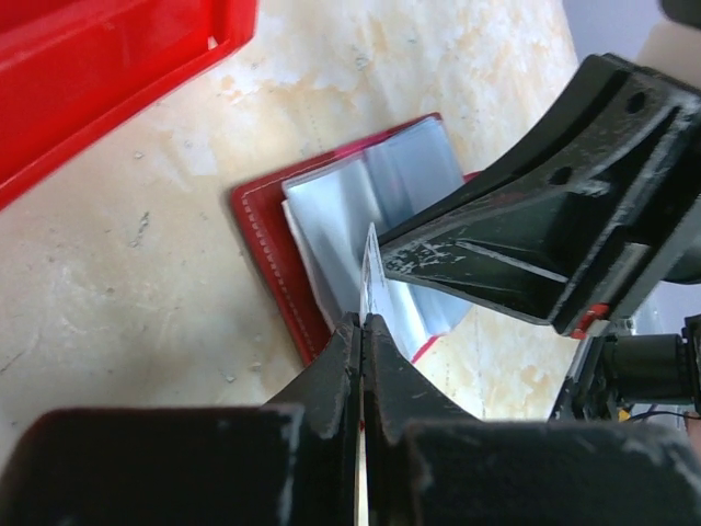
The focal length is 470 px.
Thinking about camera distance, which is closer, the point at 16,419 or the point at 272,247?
the point at 16,419

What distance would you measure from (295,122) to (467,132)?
15.4 centimetres

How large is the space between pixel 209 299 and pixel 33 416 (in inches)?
2.14

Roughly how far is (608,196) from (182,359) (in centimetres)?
15.7

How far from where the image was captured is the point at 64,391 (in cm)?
11.6

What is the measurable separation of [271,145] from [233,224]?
0.04 meters

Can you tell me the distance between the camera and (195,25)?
0.368 ft

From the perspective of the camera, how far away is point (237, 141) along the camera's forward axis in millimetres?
166

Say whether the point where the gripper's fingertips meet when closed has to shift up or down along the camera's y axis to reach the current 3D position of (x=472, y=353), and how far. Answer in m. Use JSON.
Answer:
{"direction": "down", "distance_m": 0.032}

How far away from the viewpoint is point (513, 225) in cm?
18.6

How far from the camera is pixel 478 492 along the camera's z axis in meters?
0.03

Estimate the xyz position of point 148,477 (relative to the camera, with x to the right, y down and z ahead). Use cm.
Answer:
(-1.3, 1.4, 3.1)

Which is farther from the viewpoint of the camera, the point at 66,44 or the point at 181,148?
the point at 181,148

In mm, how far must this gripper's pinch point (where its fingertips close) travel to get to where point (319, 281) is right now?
33

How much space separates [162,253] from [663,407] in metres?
0.51

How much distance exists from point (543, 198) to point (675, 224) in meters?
0.05

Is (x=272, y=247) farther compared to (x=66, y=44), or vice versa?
(x=272, y=247)

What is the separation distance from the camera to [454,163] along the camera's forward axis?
0.26 meters

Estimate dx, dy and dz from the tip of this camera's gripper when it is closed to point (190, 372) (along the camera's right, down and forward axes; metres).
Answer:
(-0.051, 0.013, -0.008)

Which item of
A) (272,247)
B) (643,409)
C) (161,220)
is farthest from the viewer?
(643,409)

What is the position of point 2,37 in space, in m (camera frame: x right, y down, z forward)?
(-0.056, -0.037, 0.077)

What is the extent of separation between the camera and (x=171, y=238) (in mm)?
142

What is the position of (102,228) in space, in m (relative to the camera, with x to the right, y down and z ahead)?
(-0.067, -0.009, 0.128)

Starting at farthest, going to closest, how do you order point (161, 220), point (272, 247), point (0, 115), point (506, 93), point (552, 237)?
point (506, 93) → point (552, 237) → point (272, 247) → point (161, 220) → point (0, 115)

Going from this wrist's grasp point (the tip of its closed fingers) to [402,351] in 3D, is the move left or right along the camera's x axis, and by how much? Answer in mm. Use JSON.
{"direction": "right", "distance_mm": 20}

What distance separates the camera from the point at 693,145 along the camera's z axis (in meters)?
0.15

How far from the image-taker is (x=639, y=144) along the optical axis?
6.32 inches
